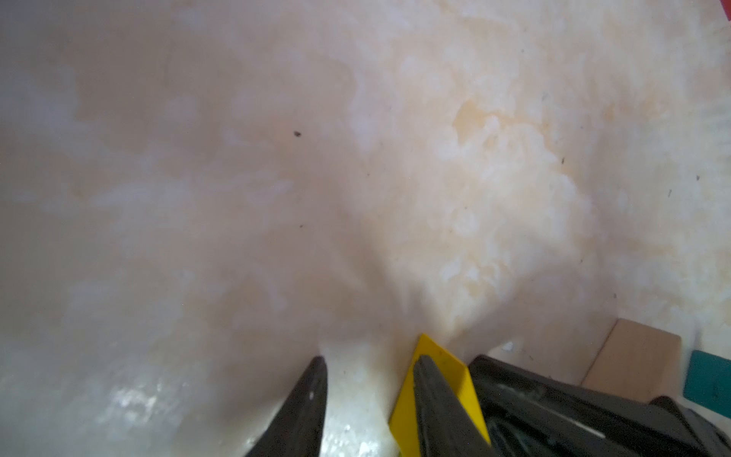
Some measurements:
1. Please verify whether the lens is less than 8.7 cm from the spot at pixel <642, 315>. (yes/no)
No
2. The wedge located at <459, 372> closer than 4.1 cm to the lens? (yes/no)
No
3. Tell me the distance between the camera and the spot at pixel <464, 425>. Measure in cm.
6.4 cm
